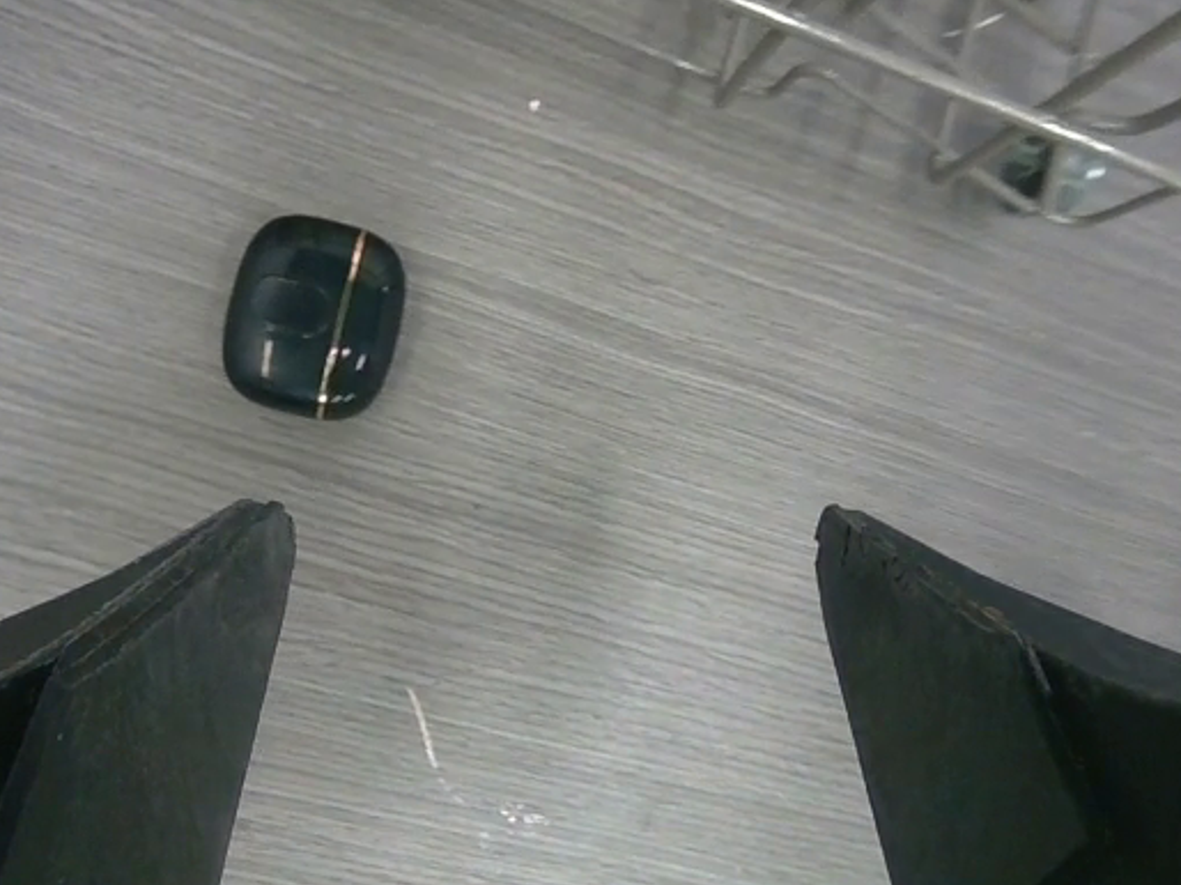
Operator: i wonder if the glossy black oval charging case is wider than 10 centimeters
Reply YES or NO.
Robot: NO.
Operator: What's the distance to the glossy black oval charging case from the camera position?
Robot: 23.1 centimeters.
